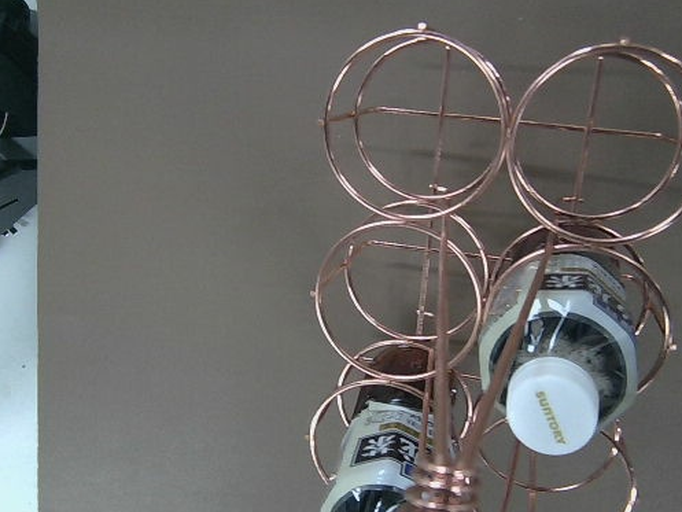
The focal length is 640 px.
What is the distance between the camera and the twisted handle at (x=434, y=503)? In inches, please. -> Close to 7.6 inches.
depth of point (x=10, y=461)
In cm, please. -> 65.9 centimetres from the camera.
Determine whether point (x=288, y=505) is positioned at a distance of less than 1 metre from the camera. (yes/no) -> Yes.
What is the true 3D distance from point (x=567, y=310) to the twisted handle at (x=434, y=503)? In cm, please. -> It's about 11.3 centimetres.
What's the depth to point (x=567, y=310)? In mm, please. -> Depth: 267 millimetres.
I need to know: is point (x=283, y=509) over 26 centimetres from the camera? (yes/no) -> Yes.
